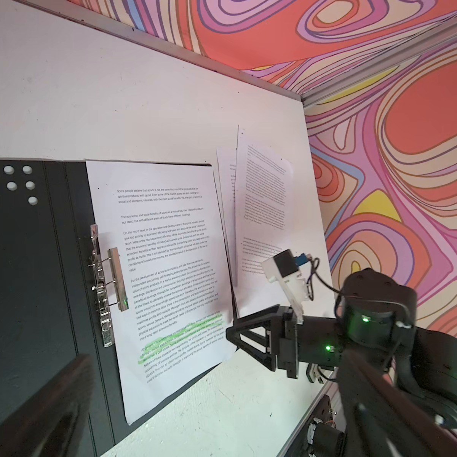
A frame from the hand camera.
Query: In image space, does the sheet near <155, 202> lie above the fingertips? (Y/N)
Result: Y.
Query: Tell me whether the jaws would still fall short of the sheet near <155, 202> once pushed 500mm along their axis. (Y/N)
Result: N.
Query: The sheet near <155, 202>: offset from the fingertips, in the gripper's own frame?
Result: 76mm to the left, 48mm down and 277mm forward.
